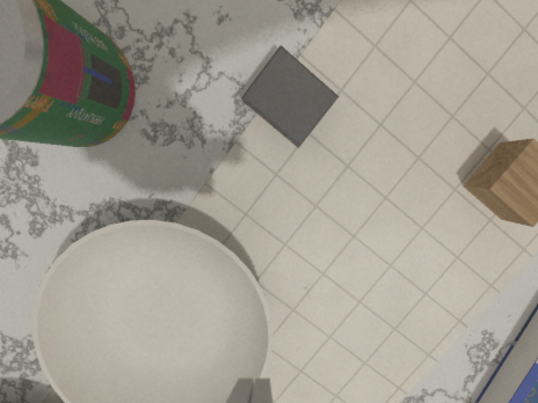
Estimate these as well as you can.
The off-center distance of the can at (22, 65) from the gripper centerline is 9.3 centimeters left.
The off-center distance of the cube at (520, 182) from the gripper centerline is 14.6 centimeters right.
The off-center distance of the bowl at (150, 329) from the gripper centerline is 9.3 centimeters left.
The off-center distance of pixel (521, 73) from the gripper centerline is 15.9 centimeters right.
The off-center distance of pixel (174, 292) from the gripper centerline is 7.4 centimeters left.
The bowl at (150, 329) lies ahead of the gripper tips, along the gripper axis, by 17.5 centimeters.
